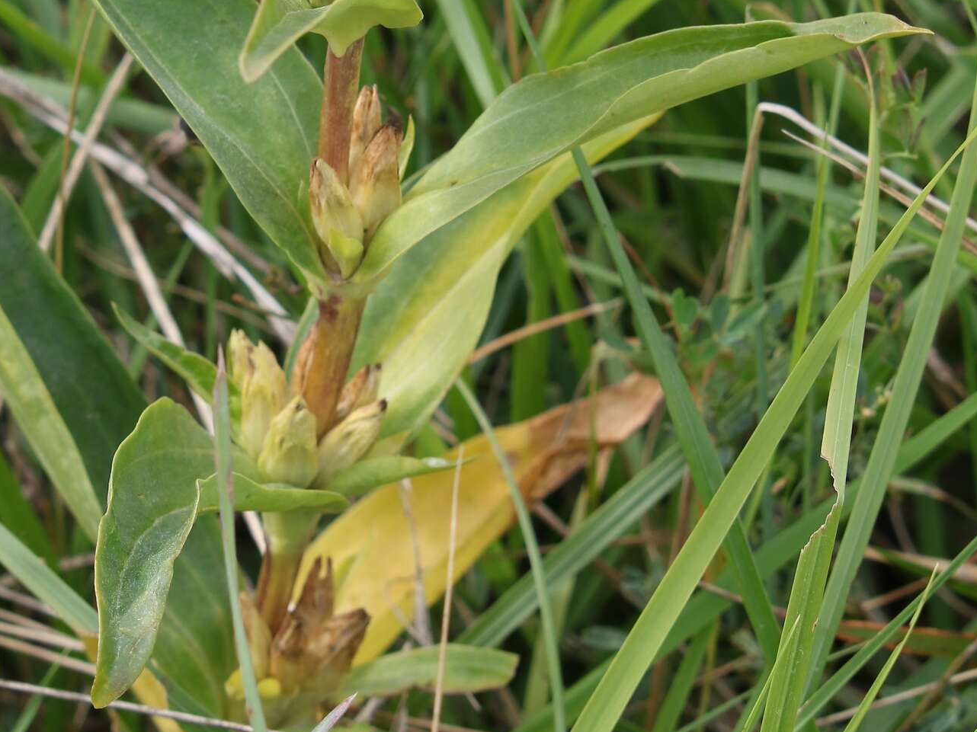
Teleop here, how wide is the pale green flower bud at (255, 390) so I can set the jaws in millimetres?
8 millimeters
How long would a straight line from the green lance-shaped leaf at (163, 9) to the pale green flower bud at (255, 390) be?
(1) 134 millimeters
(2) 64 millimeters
(2) 64 millimeters
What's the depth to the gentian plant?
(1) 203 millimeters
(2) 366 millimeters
(2) 366 millimeters
